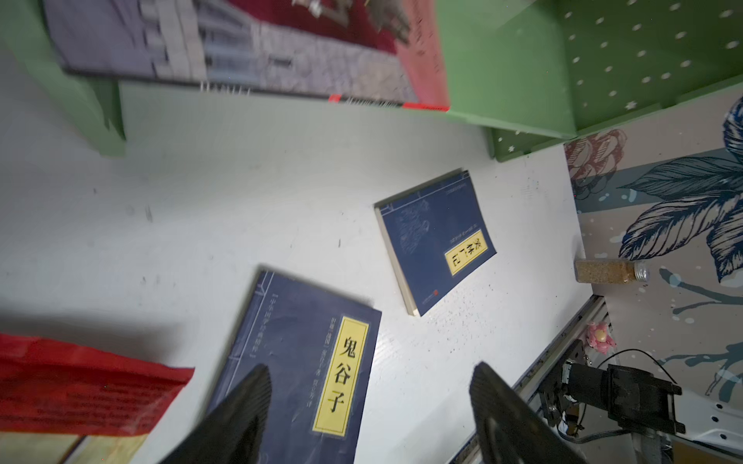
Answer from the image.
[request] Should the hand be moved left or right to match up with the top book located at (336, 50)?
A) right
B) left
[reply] B
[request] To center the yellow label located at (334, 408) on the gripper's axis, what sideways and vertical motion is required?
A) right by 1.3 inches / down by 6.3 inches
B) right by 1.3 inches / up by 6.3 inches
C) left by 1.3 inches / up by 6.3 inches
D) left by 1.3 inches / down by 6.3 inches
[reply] D
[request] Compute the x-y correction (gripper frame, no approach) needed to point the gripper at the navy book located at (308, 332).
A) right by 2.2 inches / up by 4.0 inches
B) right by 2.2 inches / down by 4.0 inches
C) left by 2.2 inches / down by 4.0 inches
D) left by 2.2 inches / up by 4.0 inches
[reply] C
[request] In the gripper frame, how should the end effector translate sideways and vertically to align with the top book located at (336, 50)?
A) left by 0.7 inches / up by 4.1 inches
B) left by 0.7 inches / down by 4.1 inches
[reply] A
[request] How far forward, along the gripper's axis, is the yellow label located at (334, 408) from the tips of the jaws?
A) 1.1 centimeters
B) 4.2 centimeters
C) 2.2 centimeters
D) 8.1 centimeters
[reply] D
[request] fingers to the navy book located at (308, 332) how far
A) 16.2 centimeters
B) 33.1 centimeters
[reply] A
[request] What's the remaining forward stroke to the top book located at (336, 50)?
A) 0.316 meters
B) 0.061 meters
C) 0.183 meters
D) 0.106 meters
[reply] D
